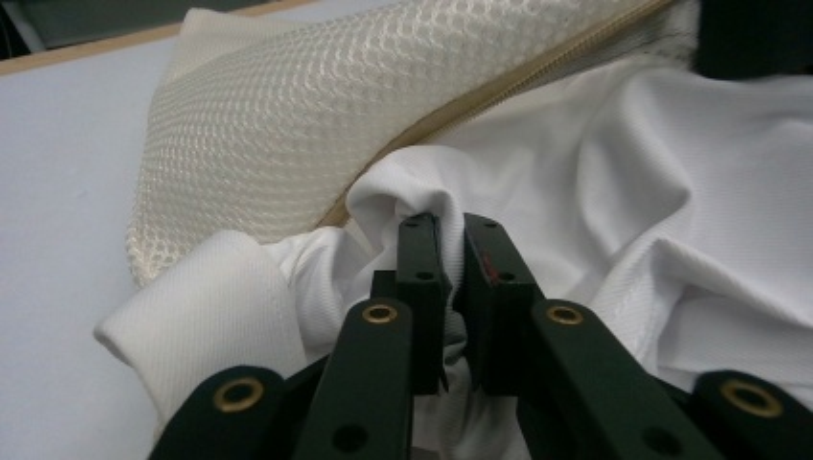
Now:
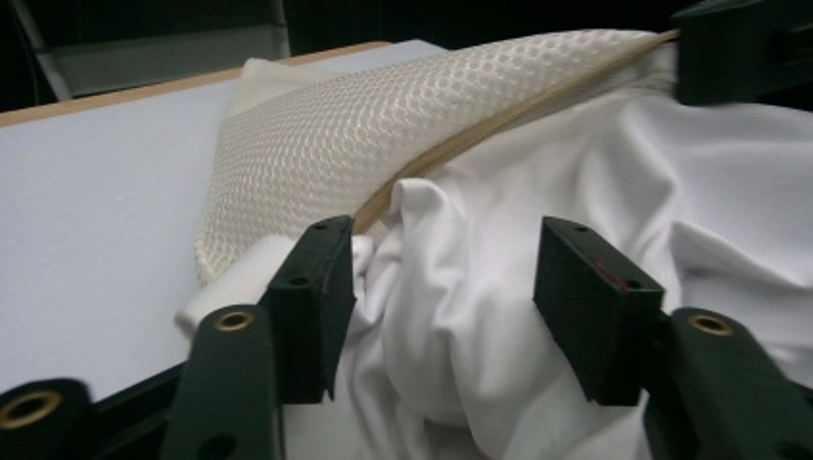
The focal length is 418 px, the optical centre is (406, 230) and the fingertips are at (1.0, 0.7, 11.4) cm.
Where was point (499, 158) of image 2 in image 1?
[489, 138]
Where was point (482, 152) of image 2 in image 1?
[471, 129]
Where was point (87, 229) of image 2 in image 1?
[35, 210]
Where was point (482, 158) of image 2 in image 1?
[470, 137]
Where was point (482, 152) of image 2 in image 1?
[471, 129]
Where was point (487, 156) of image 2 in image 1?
[476, 135]
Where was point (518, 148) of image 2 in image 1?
[509, 127]
